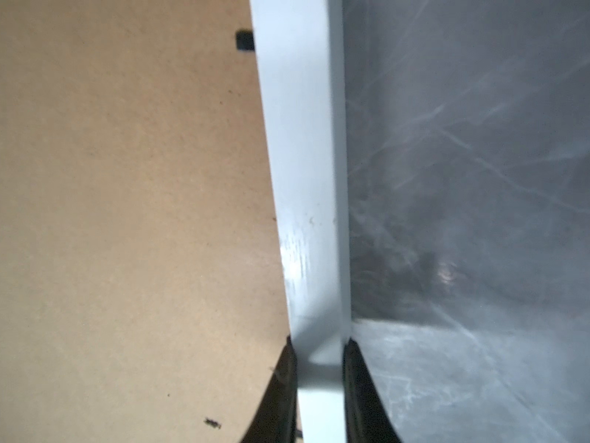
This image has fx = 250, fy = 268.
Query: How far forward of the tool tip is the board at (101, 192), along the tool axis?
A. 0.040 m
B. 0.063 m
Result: A.
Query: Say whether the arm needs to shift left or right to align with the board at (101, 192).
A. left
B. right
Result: A.
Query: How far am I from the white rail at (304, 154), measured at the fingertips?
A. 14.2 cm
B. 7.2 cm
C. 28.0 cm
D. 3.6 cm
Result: B.
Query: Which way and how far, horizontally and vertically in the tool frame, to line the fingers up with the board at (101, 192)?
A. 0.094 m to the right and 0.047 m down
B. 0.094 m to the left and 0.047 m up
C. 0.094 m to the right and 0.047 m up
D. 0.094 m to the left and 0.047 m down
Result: B.
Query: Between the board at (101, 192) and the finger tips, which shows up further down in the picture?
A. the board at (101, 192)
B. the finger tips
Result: B.
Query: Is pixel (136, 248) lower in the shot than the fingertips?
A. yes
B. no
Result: B.
